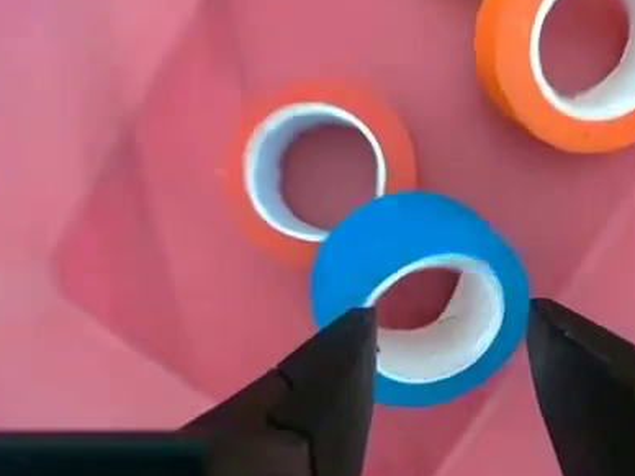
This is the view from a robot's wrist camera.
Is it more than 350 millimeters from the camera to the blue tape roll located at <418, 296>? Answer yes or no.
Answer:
no
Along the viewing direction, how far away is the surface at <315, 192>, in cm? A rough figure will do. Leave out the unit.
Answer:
19
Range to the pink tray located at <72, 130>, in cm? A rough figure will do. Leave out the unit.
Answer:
21
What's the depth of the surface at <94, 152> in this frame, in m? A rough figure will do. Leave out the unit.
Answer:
0.21
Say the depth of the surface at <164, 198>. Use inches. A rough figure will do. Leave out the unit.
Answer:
8
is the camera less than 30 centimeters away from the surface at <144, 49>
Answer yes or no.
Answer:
yes
